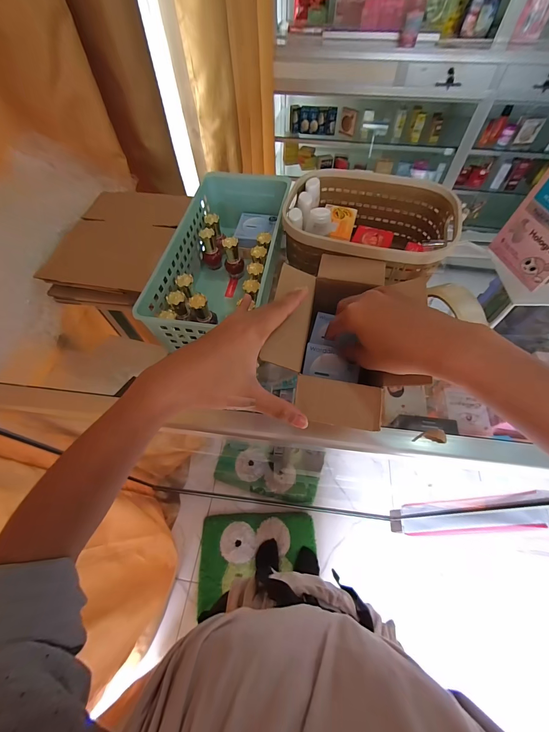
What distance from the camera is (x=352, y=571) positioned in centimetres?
113.7

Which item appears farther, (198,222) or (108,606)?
(108,606)

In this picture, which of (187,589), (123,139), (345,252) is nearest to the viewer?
(345,252)

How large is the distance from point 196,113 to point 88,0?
468 millimetres

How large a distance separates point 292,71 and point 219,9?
81.6cm

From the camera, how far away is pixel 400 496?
1220 millimetres

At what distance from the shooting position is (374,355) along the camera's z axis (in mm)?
249

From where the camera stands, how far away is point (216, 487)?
127.2 cm

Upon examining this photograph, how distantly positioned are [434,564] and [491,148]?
1867 millimetres

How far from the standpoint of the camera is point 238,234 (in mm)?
440

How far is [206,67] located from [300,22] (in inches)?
37.26

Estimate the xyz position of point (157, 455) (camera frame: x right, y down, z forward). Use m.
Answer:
(-0.445, 0.340, 1.086)

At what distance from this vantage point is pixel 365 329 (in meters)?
0.252

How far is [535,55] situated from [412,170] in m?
0.502

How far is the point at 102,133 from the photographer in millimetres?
497

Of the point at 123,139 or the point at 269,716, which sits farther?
the point at 123,139

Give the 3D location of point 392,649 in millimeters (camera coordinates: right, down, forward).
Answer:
(98, 235, 238)

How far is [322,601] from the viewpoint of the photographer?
372 millimetres

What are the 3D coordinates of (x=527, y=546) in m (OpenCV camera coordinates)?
(0.776, 0.553, 0.877)

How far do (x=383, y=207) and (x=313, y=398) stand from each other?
347 mm

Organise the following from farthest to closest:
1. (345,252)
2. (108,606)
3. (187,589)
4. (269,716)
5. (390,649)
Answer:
(187,589) > (108,606) > (345,252) > (390,649) > (269,716)

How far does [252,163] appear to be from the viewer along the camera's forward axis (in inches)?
43.89

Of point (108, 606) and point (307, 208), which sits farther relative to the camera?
point (108, 606)
